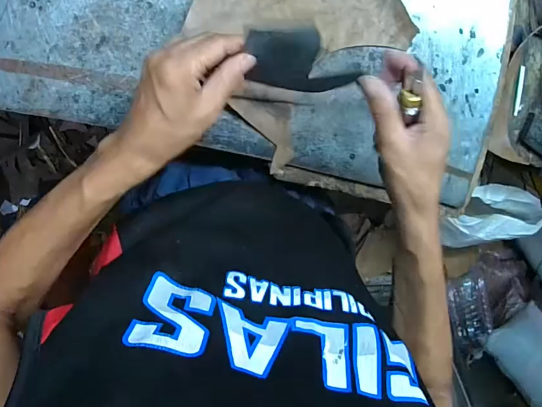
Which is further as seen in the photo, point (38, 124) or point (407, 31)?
point (38, 124)

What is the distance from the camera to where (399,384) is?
0.830ft

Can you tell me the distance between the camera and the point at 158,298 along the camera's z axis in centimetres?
28.2

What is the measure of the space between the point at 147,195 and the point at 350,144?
0.262 m

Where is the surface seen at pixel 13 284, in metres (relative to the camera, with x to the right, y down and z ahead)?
(-0.217, 0.074, 0.282)

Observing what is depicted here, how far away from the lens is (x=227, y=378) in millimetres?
225

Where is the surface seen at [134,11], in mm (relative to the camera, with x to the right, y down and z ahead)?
(-137, -205, 367)

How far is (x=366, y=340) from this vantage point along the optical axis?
283 mm

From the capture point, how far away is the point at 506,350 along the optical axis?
148.8 cm

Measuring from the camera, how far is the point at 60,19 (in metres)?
0.348

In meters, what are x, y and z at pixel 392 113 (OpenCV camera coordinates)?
(0.099, -0.069, 0.300)

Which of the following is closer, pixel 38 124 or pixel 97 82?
pixel 97 82

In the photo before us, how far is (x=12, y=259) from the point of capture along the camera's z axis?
281 millimetres

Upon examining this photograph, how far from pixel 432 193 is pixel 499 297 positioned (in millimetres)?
1596

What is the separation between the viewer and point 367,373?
25.9 cm

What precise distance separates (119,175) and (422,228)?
258 mm

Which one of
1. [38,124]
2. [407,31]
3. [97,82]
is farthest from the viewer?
[38,124]

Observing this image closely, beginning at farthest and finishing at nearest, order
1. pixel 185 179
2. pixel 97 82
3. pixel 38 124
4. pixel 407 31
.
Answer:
pixel 38 124 > pixel 185 179 > pixel 407 31 > pixel 97 82

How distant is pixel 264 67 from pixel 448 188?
1.093 ft

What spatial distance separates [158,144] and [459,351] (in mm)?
1819

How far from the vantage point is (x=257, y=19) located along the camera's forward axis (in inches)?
15.32

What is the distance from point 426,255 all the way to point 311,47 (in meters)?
0.203
